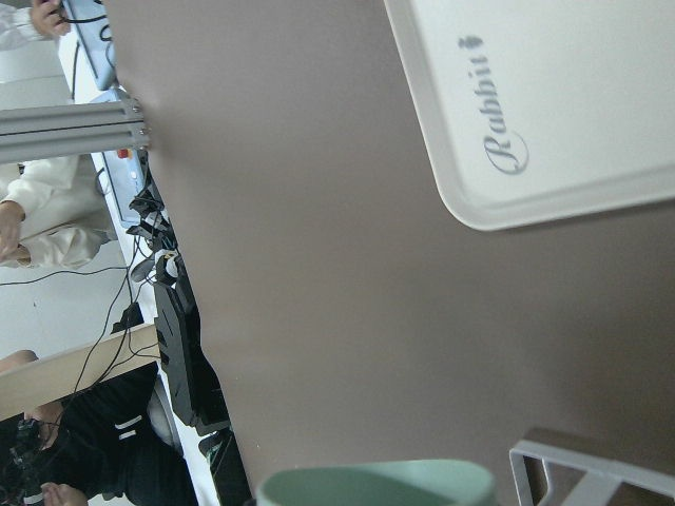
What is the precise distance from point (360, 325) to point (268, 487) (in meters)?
0.27

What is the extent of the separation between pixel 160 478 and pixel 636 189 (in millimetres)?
1627

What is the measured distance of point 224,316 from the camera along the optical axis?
2.270 feet

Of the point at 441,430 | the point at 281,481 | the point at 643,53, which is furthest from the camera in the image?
the point at 441,430

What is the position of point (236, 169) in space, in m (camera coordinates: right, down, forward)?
(-0.115, -0.099, 0.558)

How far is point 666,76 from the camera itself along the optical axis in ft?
0.76

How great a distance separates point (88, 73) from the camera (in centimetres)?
110.4

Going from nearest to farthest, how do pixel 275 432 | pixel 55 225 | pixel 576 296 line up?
pixel 576 296 → pixel 275 432 → pixel 55 225

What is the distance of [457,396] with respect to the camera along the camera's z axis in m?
0.39

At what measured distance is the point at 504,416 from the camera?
0.36 meters

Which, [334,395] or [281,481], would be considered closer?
[281,481]

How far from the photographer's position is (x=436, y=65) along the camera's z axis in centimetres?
32.4

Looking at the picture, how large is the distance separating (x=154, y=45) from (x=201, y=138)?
0.14 m

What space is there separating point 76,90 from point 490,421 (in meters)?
1.25

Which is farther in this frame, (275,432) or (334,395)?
(275,432)

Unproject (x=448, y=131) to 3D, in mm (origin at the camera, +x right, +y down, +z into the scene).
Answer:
(75, -84, 331)

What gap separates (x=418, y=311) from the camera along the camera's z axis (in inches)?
15.76

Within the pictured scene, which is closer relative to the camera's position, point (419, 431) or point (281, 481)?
point (281, 481)

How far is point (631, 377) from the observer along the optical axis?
283mm

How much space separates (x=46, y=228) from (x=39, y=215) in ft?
0.14

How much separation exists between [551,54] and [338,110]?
7.22 inches

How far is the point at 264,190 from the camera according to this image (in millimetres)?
527

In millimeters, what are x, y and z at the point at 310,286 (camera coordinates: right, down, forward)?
(-28, 31, 508)
